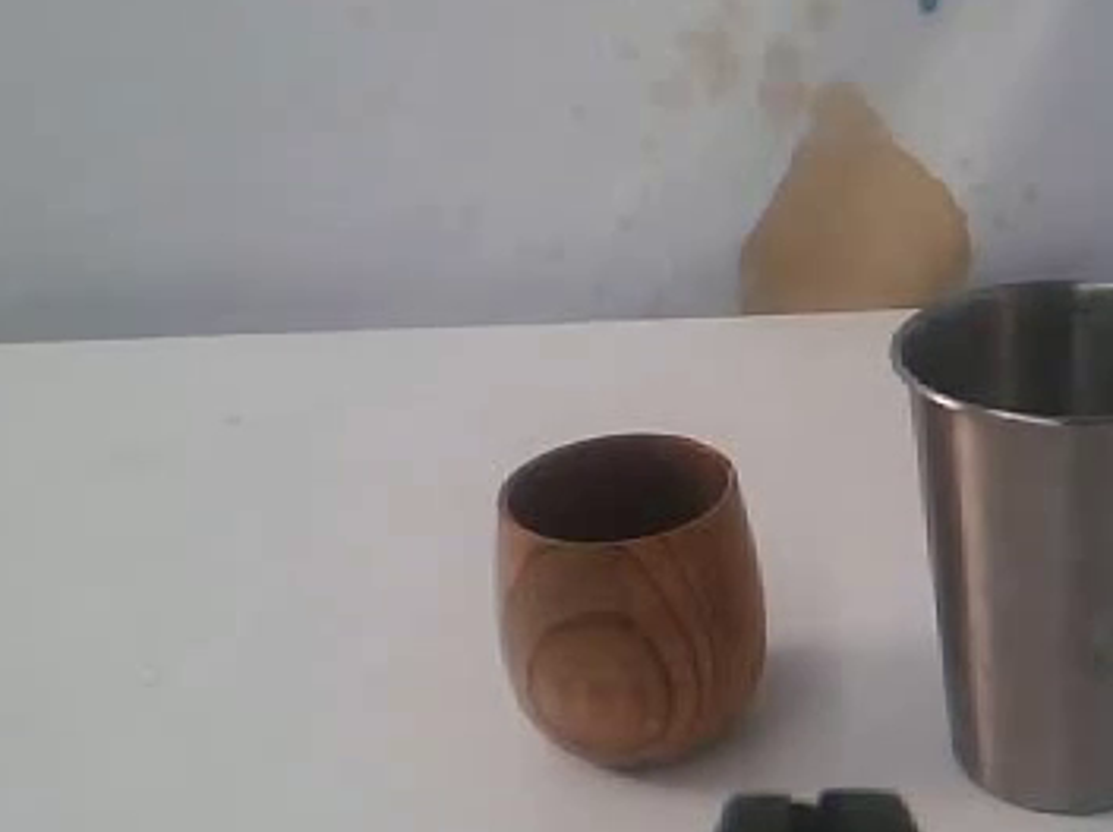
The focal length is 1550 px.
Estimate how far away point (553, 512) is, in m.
0.427
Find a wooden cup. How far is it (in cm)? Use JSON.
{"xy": [625, 549], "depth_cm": 37.8}
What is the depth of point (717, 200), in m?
0.704
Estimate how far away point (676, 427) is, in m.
0.616
